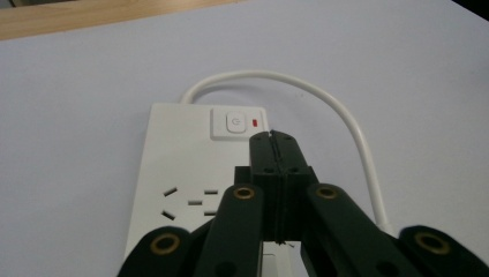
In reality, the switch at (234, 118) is 0.5 inches wide.
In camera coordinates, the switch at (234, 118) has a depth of 7.0 inches.
